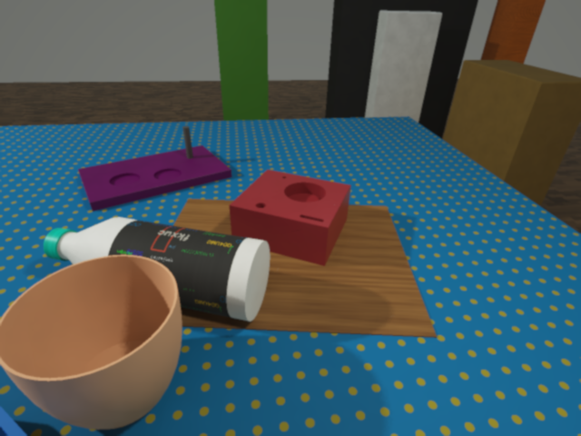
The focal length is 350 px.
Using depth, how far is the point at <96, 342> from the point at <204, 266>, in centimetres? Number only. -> 9.9
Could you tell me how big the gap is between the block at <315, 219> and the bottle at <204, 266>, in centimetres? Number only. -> 4.6
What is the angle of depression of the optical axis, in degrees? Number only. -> 33
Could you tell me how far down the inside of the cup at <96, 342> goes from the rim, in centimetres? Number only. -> 7.4
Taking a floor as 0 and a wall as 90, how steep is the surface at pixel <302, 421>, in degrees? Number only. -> 0
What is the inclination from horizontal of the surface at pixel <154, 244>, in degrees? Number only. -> 23
